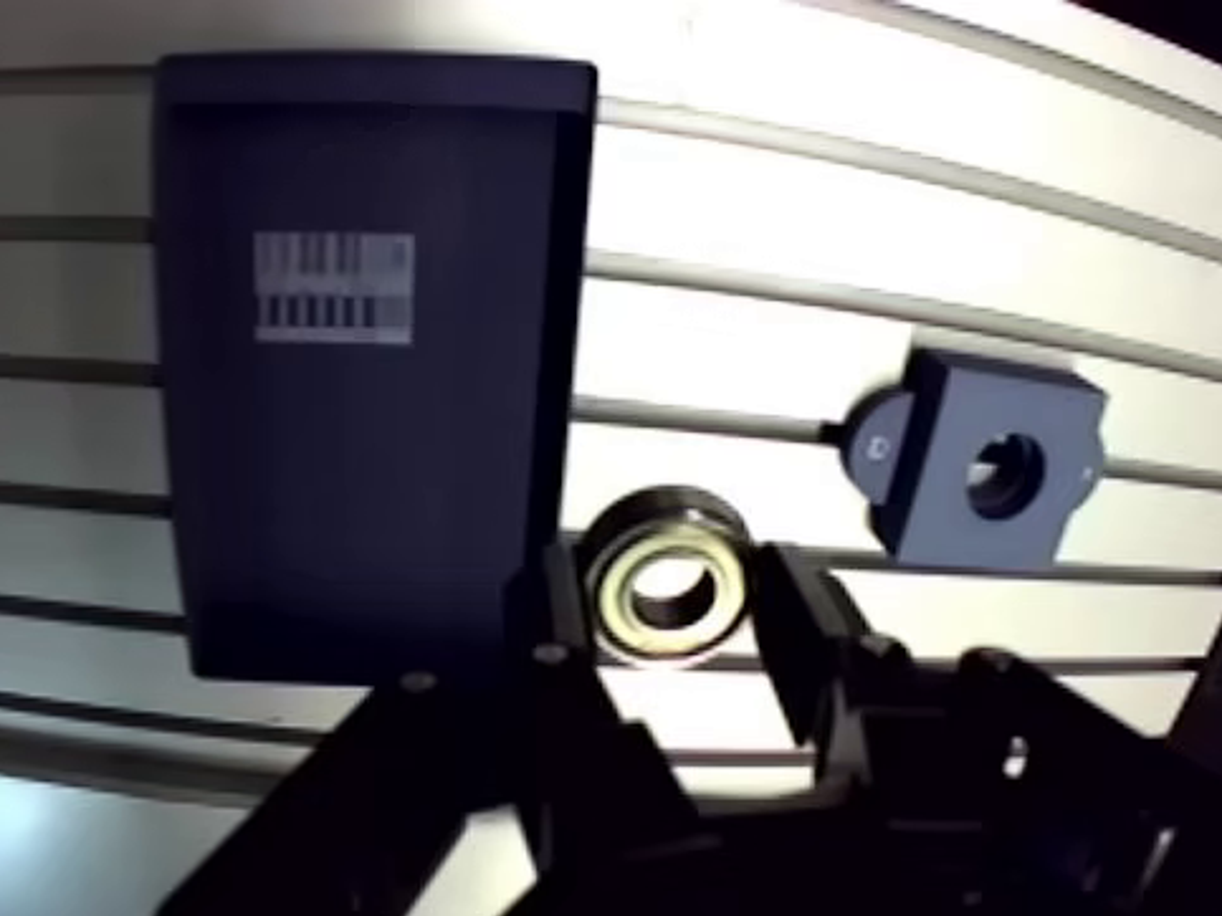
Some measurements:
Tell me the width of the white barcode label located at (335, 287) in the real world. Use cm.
3.6 cm
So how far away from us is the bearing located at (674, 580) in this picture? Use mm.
178 mm
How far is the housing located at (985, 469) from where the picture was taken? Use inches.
13.5 in
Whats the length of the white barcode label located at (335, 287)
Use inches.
2.0 in
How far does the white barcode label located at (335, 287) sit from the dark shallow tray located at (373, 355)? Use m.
0.026 m
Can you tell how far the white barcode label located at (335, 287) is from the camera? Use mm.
298 mm
